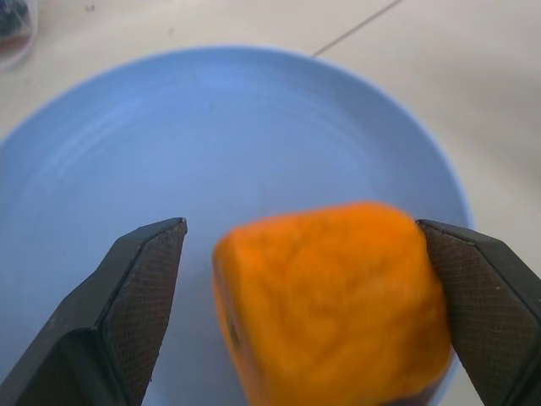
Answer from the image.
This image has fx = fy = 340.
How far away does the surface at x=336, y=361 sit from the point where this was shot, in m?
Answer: 0.072
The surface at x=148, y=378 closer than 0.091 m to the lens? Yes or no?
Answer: Yes
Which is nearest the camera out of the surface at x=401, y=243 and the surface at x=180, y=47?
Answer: surface at x=401, y=243
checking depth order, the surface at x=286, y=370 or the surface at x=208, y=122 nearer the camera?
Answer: surface at x=286, y=370
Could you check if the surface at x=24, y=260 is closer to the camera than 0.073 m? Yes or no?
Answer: No
